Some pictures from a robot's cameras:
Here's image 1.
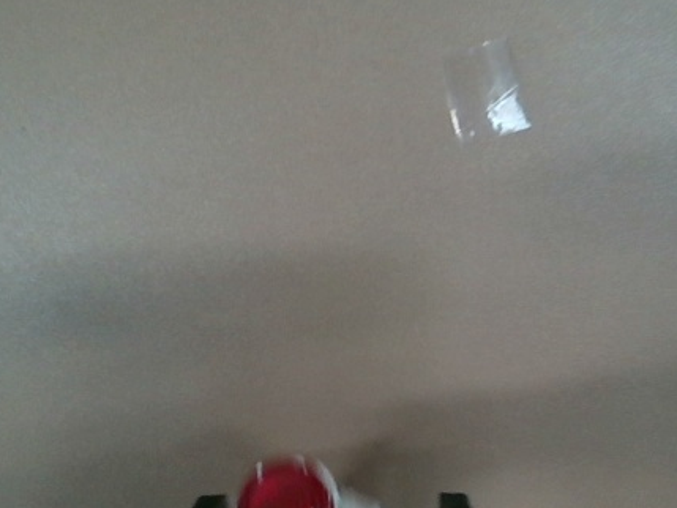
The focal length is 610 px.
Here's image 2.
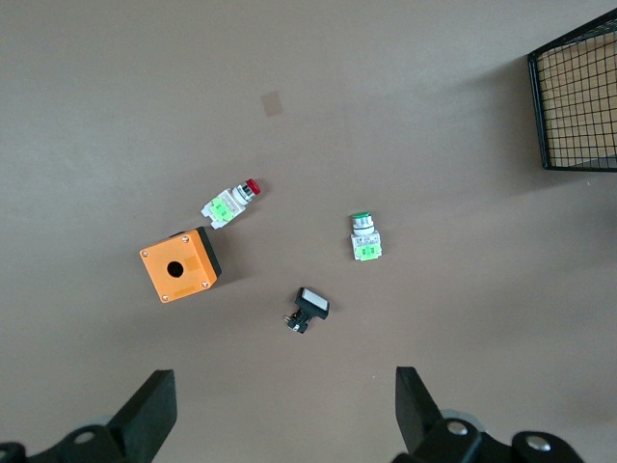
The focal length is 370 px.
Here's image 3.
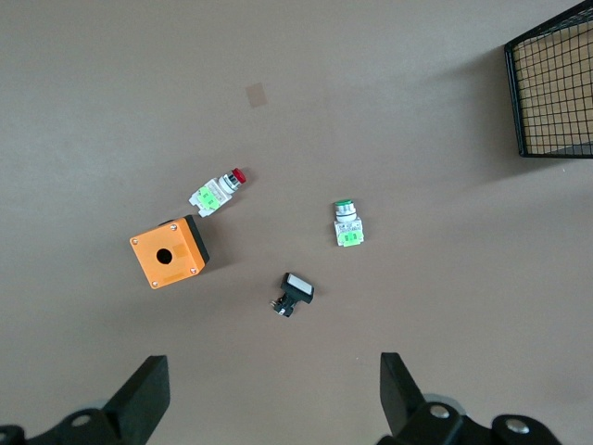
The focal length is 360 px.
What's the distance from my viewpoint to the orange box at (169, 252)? ~19.0 in
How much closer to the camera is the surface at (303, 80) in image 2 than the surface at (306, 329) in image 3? 3.0 in
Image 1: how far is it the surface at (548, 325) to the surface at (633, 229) ~1.6 in
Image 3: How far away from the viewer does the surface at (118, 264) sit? ~21.6 in
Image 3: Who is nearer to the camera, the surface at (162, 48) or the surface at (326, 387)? The surface at (162, 48)
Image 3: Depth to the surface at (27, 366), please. ~23.0 in
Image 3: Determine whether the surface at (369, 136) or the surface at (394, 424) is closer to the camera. The surface at (394, 424)
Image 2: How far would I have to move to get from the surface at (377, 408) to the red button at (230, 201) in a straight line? ~15.6 in
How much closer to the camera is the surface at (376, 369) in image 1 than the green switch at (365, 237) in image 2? 11.9 in
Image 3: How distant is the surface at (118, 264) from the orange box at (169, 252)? ~4.9 in
